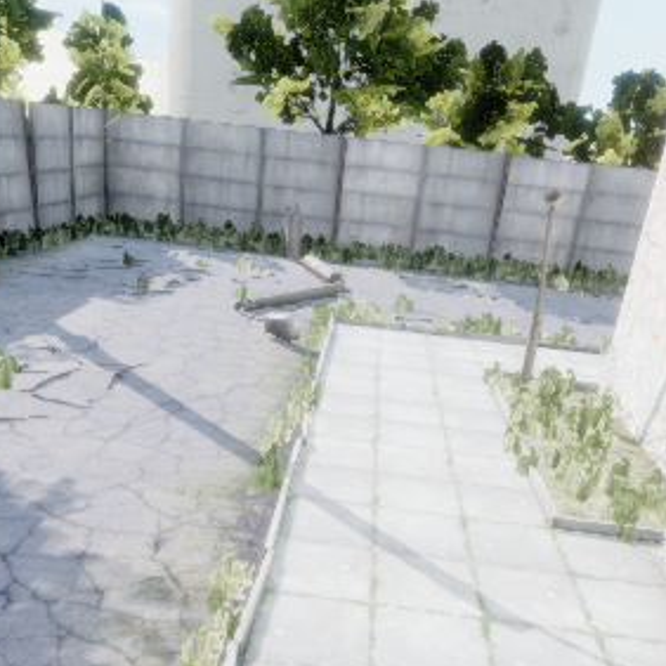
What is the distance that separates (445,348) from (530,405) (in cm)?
387

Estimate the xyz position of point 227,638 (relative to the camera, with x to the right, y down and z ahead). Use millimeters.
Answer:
(-855, 2477, 5739)

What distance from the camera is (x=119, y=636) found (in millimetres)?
5612

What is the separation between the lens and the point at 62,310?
51.2ft

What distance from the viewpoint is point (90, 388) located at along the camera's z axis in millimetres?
11163

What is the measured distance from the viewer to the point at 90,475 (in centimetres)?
837

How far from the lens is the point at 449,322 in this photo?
60.3ft

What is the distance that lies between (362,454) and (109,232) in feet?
61.5

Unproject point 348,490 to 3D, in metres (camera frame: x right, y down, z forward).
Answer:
(0.18, 1.89, 8.76)

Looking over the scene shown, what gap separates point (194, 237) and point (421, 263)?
7421 mm

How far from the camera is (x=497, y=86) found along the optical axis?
34556 mm

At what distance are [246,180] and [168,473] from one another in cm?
2176

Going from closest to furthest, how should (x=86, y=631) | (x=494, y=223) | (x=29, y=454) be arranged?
(x=86, y=631) → (x=29, y=454) → (x=494, y=223)

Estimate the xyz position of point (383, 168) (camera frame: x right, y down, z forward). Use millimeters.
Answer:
(1769, -5566, 28971)

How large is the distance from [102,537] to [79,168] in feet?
72.2

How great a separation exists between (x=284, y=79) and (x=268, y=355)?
17.5 meters

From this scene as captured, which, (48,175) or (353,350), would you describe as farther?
(48,175)

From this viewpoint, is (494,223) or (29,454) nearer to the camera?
(29,454)

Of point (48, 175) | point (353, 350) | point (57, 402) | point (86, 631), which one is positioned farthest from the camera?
point (48, 175)

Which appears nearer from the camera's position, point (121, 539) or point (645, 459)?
point (121, 539)

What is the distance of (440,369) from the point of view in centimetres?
1439

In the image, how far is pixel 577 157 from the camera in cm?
3283

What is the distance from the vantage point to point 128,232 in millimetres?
26187
